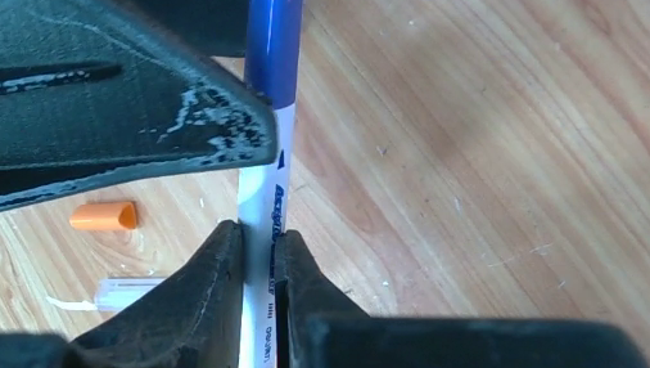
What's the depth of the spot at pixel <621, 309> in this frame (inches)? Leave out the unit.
7.3

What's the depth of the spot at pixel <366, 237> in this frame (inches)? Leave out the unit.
8.2

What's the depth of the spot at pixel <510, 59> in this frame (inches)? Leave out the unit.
7.1

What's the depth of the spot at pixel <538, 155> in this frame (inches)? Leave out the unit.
7.2

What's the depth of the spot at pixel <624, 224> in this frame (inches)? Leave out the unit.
7.0

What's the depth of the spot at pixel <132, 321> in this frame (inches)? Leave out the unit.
3.2

